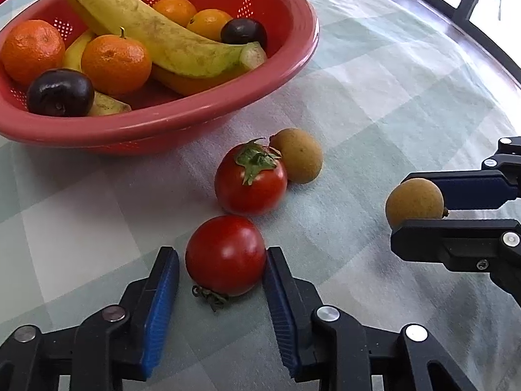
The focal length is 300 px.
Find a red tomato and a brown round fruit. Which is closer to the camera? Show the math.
Red tomato: at (251, 181), depth ~ 12.4 cm
Brown round fruit: at (417, 198), depth ~ 10.3 cm
Comparison: 10.3 < 12.4
Closer to the camera: brown round fruit
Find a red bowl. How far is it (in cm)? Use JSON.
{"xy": [162, 119], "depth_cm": 9.6}
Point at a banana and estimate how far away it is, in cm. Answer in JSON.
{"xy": [100, 0], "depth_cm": 15.9}
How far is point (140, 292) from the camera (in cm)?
8.6
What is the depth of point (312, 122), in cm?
17.6
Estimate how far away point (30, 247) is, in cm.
13.3
